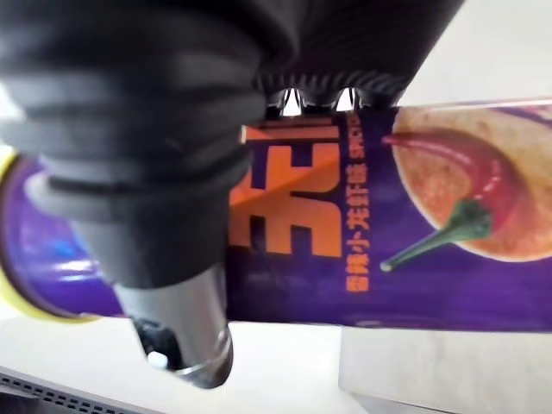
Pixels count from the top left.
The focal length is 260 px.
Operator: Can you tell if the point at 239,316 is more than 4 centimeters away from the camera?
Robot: yes
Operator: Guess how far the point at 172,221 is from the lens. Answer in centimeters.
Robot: 5.6 centimeters
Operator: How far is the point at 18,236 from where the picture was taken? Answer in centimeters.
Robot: 8.7 centimeters
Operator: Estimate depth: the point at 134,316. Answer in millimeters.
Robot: 71 millimeters
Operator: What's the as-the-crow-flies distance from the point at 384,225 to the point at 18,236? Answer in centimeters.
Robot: 11.8 centimeters
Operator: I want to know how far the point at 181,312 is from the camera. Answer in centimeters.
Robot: 6.9 centimeters
